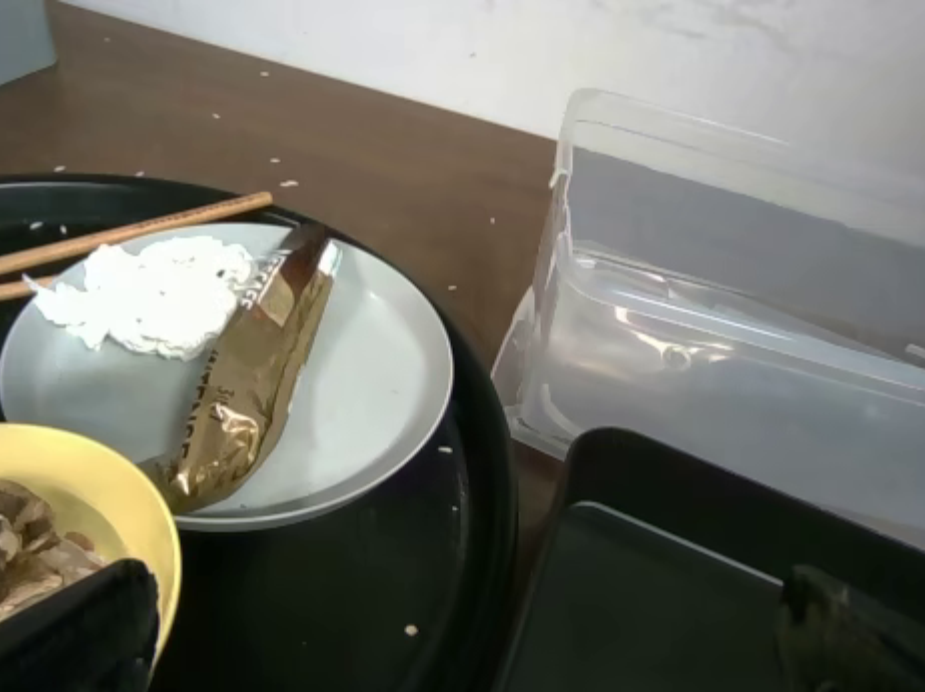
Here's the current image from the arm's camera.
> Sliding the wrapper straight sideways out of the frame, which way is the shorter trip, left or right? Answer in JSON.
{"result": "left"}
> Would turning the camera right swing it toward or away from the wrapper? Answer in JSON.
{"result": "away from"}
